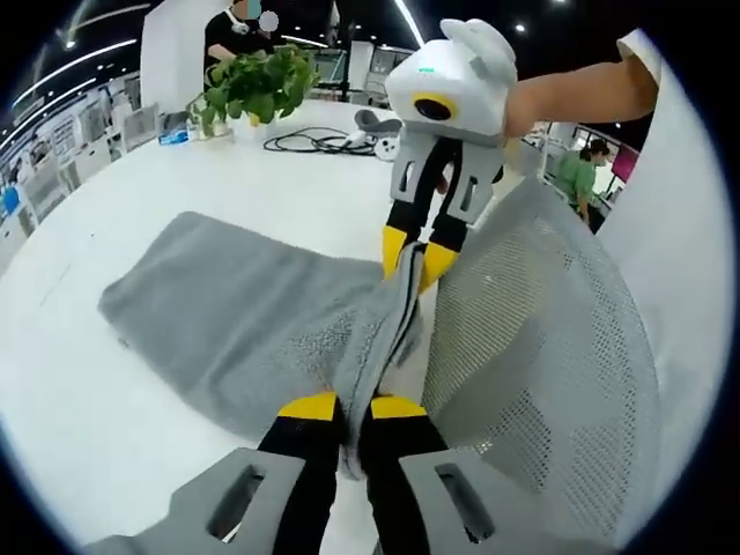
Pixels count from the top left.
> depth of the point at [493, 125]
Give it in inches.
4.2 in
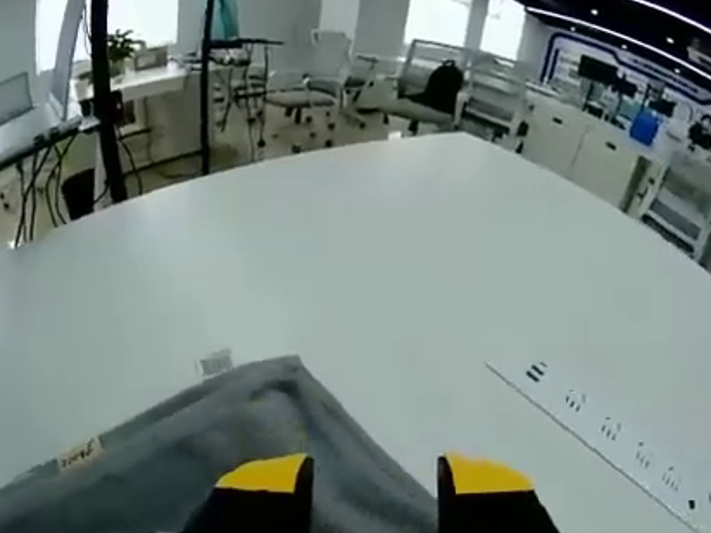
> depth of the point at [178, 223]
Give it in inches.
15.4 in
